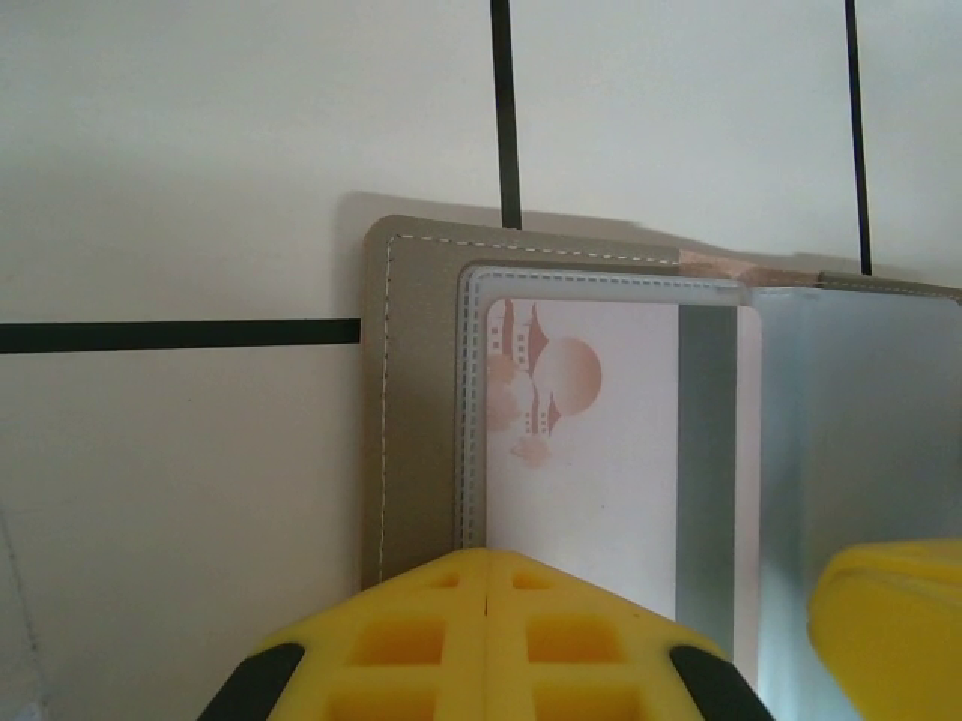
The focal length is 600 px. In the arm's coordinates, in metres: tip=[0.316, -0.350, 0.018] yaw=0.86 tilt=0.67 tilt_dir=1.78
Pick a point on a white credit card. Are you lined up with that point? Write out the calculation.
White credit card: pixel (602, 451)
Spot straight below the gripper: (465, 566)
Offset right in the image ~ 0.019 m
Offset up in the image ~ 0.019 m
Image right, in the arm's axes = (cos(yaw), sin(yaw)) = (cos(0.86), sin(0.86)) = (0.652, 0.758)
Image up, in the arm's axes = (-sin(yaw), cos(yaw)) = (-0.758, 0.652)
Move = offset right * image right + offset up * image up = 0.019 * (0.652, 0.758) + 0.019 * (-0.758, 0.652) = (-0.002, 0.027) m
Goal = tip + move = (0.316, -0.350) + (-0.002, 0.027) = (0.314, -0.323) m
Distance to move = sqrt((-0.002)**2 + 0.027**2) = 0.027 m
Lined up (within 0.02 m)? 0.027 >= 0.02, so no
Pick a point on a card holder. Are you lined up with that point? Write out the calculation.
Card holder: pixel (414, 406)
Spot straight below the gripper: (465, 566)
Offset right in the image ~ -0.011 m
Offset up in the image ~ 0.027 m
Image right, in the arm's axes = (cos(yaw), sin(yaw)) = (cos(0.86), sin(0.86)) = (0.652, 0.758)
Image up, in the arm's axes = (-sin(yaw), cos(yaw)) = (-0.758, 0.652)
Move = offset right * image right + offset up * image up = -0.011 * (0.652, 0.758) + 0.027 * (-0.758, 0.652) = (-0.028, 0.009) m
Goal = tip + move = (0.316, -0.350) + (-0.028, 0.009) = (0.288, -0.341) m
Distance to move = sqrt((-0.028)**2 + 0.009**2) = 0.029 m
Lined up (within 0.02 m)? 0.029 >= 0.02, so no
